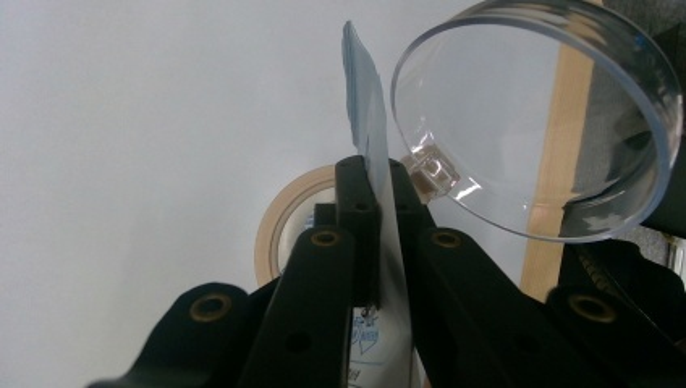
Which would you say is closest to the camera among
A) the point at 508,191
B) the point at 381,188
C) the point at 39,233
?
the point at 381,188

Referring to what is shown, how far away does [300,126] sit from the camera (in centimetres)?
24.7

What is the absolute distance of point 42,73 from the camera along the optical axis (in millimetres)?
229

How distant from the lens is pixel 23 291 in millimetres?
217

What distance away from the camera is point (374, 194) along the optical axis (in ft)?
0.314

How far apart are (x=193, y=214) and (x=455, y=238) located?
199mm

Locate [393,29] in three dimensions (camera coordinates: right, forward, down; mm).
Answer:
(38, 262, -123)

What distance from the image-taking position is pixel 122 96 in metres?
0.234

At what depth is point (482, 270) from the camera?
68mm

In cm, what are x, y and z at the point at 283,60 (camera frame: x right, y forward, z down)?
(-4.2, 25.0, -9.5)

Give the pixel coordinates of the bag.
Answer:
(363, 97)

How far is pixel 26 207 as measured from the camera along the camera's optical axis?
22.1cm

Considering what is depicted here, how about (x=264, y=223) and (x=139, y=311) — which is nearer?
(x=264, y=223)

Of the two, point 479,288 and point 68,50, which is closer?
point 479,288

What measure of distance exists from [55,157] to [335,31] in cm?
20.7

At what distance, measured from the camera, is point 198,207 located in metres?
0.234

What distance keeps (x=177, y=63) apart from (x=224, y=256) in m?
0.136

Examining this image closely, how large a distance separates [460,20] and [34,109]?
270 millimetres
